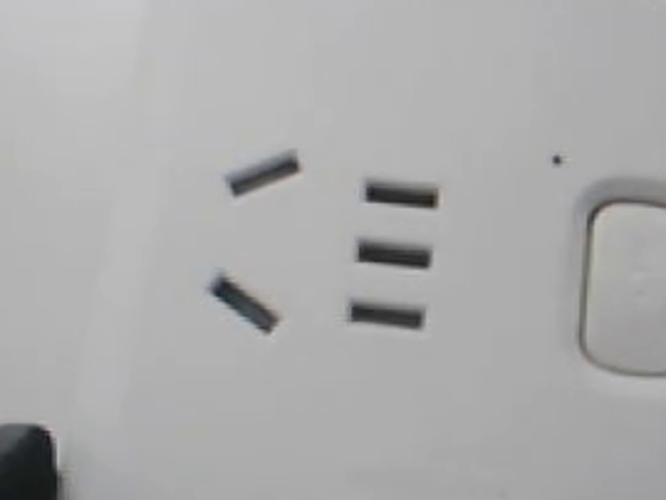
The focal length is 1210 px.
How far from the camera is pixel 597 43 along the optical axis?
0.12 m

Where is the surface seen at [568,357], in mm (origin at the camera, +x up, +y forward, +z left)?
(-10, 117, -23)

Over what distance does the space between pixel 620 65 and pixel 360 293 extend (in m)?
0.04

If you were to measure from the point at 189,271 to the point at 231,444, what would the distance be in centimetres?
1.7

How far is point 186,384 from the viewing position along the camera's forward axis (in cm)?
11.7

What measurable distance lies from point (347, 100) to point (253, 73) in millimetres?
10

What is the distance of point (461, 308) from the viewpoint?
118mm

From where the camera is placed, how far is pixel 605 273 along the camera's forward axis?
0.390ft

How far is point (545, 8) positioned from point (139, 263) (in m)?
0.05

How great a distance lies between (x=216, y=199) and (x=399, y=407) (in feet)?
0.09

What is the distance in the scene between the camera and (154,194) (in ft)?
0.40

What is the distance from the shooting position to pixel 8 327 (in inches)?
5.97

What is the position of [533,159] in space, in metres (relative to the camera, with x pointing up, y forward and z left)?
(0.009, 0.121, -0.020)

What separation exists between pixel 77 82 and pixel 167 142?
3.9 centimetres

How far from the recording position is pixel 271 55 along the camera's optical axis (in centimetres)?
12.5

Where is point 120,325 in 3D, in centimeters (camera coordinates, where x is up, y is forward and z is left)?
(-0.7, 12.0, 2.1)

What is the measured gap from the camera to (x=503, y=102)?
12.3 centimetres

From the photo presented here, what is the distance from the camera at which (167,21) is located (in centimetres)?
12.8
